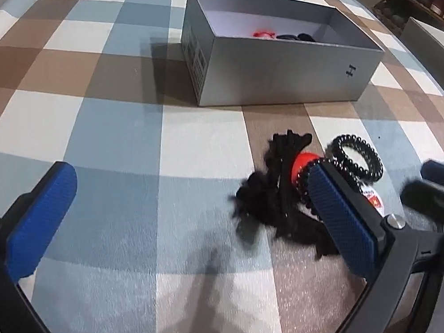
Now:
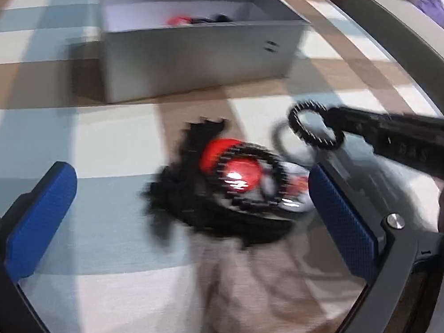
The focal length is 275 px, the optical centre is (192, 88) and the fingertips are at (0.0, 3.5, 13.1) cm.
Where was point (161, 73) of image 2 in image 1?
[251, 83]
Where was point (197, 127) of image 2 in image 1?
[283, 139]
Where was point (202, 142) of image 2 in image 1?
[288, 153]
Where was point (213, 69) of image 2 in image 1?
[297, 85]
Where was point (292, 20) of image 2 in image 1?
[370, 47]
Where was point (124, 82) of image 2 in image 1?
[215, 87]
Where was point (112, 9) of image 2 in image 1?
[208, 14]
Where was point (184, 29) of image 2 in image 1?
[281, 42]
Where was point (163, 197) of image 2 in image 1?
[249, 202]
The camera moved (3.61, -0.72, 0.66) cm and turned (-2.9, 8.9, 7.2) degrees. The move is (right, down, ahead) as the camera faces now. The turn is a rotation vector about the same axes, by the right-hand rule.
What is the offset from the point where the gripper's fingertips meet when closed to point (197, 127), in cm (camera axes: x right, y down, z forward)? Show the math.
Match in image 1: (283, 139)
Lens distortion: too large to triangulate
Depth by eye ≈ 19.1 cm
Right of the camera = (x - centre x) * depth / focal length = (197 - 192) * 19.1 / 275 = 0.3 cm
Down from the camera = (y - centre y) * depth / focal length = (127 - 88) * 19.1 / 275 = 2.7 cm
Offset = (right, down, depth) - fingertips = (0.3, 2.7, 19.1) - (0.0, 3.5, 13.1) = (0.3, -0.8, 6.0) cm
Between the fingers? no
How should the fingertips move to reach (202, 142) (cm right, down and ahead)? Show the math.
Match in image 1: (288, 153)
Lens distortion: too large to triangulate
Depth by eye ≈ 18.0 cm
Right of the camera = (x - centre x) * depth / focal length = (202 - 192) * 18.0 / 275 = 0.7 cm
Down from the camera = (y - centre y) * depth / focal length = (142 - 88) * 18.0 / 275 = 3.5 cm
Offset = (right, down, depth) - fingertips = (0.7, 3.5, 18.0) - (0.0, 3.5, 13.1) = (0.7, 0.0, 4.9) cm
Between the fingers? no
